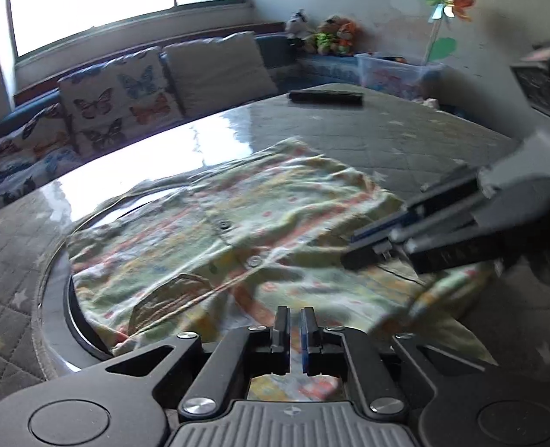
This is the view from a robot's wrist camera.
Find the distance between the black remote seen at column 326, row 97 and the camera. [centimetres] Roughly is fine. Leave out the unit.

65

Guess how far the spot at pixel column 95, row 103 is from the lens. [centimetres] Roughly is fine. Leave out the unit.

143

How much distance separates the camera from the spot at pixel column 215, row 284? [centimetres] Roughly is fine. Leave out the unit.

26

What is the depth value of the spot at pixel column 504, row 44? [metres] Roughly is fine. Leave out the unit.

1.11

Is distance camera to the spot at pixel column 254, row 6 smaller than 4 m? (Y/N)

Y

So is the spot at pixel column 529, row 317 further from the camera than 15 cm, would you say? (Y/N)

Y

